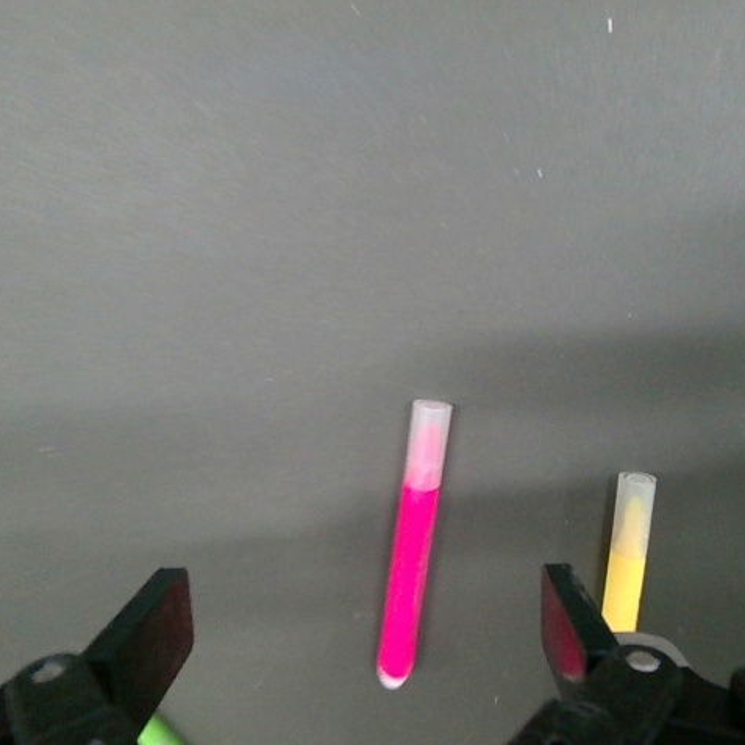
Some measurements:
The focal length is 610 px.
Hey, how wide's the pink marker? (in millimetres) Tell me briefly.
Side to side, the width of the pink marker is about 18 mm.
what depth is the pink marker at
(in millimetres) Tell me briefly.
The camera sees the pink marker at a depth of 265 mm.
